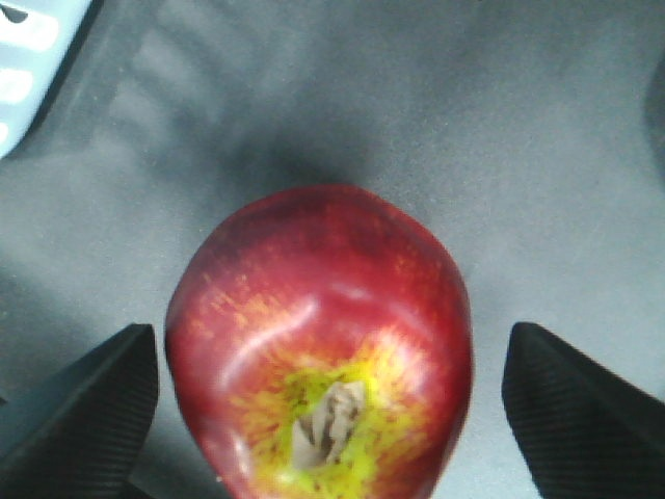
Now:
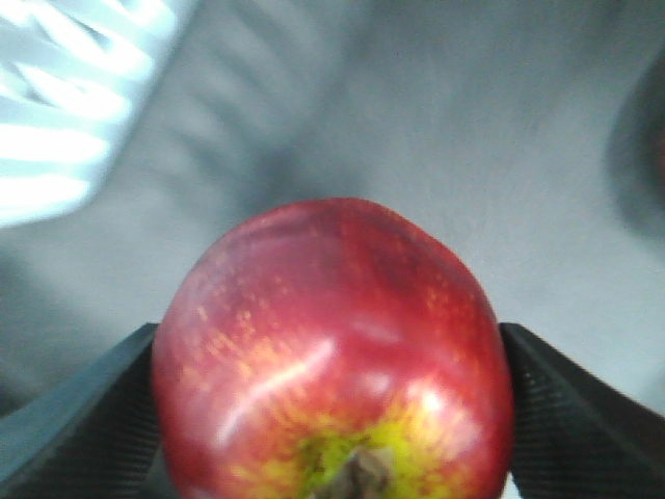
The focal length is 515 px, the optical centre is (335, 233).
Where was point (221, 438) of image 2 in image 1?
moved
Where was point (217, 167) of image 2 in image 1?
[176, 107]
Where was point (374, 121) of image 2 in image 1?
[370, 49]
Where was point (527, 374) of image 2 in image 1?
on the gripper
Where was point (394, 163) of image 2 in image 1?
[393, 104]
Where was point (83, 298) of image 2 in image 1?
[21, 265]
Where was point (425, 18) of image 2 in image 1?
out of view
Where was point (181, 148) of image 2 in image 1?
[130, 82]
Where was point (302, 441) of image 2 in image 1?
moved
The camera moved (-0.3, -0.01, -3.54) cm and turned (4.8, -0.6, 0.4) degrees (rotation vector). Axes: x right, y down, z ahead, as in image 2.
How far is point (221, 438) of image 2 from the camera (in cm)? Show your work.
In image 1: it moved, so can't triangulate
Depth by eye ≈ 8.8 cm
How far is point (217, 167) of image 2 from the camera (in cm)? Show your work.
In image 1: (176, 107)
Lens distortion: small
Corrected for the turn = (176, 107) rotated by (-4.8, 0.6, -0.4) degrees = (184, 153)
Disparity in x = 184 - 217 = -33 px
Pixels from centre = 184 - 335 = -151 px
Depth = (focal length * move right - pixels from centre * move ahead) / disparity = (515 * (-0.3) - (-151) * (-3.54)) / (-33) = (-154.5 - 534.54) / (-33) = -689.04 / (-33) = 20.9 cm
